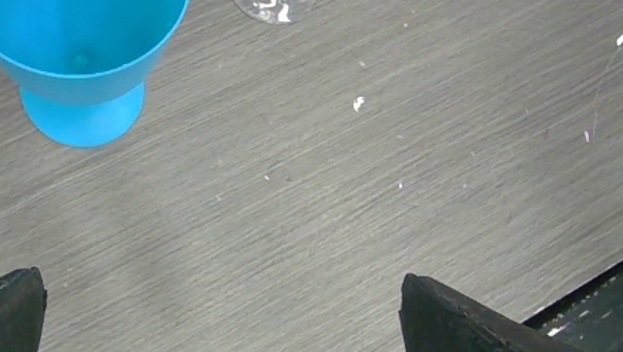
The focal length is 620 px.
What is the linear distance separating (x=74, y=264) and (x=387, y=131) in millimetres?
224

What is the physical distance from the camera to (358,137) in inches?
16.79

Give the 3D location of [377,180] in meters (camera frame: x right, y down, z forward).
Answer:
(0.043, 0.003, 0.428)

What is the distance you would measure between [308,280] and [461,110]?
16.5 centimetres

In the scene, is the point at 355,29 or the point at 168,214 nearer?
the point at 168,214

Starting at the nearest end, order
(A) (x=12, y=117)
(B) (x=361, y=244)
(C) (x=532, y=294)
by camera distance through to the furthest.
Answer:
(A) (x=12, y=117), (B) (x=361, y=244), (C) (x=532, y=294)

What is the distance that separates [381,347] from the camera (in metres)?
0.417

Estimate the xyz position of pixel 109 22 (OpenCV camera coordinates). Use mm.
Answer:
(-104, -79, 309)

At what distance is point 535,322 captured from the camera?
465mm

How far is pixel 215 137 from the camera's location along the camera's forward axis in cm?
39.2

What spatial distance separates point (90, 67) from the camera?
13.25 inches

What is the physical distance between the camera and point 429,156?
0.444 metres

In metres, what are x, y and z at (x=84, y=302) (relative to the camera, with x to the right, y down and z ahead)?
(-0.137, 0.076, 0.354)

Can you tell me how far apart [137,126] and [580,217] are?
329 mm

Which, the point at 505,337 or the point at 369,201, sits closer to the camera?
the point at 505,337

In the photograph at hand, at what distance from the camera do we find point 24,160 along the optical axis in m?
0.350

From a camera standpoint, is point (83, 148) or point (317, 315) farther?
point (317, 315)

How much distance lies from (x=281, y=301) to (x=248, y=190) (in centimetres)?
7.5

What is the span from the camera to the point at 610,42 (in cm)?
50.7

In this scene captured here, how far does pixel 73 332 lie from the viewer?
0.349 meters

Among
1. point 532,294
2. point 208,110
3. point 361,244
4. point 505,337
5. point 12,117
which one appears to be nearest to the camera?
point 505,337

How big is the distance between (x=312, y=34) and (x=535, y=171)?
0.192 m

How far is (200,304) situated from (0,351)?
0.269 metres
